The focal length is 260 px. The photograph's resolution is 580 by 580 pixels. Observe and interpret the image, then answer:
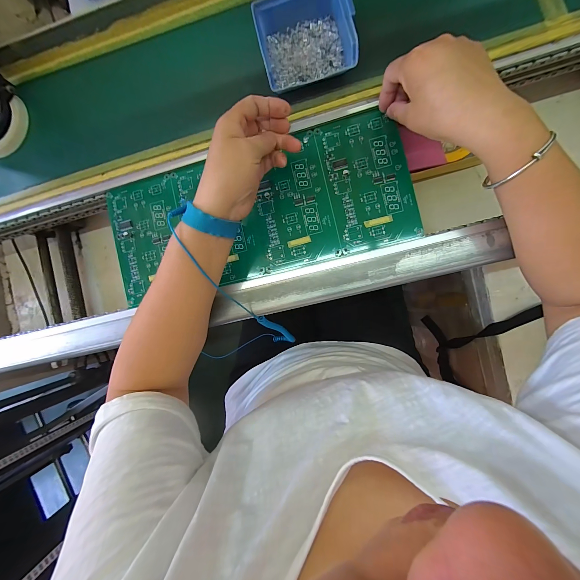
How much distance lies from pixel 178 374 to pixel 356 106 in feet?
1.338

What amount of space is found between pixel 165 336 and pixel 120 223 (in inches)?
7.64

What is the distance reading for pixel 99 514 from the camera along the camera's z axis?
19.2 cm

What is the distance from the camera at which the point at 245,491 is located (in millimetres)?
216

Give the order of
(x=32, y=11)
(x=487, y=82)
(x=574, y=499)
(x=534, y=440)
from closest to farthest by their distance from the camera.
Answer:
(x=574, y=499) → (x=534, y=440) → (x=487, y=82) → (x=32, y=11)

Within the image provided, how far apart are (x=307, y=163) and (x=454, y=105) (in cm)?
16.5

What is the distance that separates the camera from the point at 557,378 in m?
0.247

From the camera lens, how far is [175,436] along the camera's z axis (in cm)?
26.3

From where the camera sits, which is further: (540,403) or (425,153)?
(425,153)

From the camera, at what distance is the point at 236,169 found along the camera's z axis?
0.807 feet

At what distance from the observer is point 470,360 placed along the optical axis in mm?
617

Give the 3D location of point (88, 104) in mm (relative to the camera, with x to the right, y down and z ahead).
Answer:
(-306, -282, 398)

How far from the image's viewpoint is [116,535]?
179 millimetres

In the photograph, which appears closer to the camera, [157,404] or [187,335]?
[157,404]

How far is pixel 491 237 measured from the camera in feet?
0.994

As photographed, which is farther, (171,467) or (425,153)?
(425,153)

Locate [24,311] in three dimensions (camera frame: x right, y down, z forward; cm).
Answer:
(-53.0, 4.4, 52.2)

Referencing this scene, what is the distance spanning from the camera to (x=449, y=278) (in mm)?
639

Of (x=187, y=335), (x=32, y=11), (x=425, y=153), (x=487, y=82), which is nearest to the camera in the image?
(x=487, y=82)

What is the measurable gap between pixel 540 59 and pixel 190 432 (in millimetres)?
606

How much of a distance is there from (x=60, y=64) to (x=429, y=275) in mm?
602

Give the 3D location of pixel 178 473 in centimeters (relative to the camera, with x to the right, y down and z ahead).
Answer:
(-9.7, 16.0, 22.8)

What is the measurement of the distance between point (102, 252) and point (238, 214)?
1.291ft
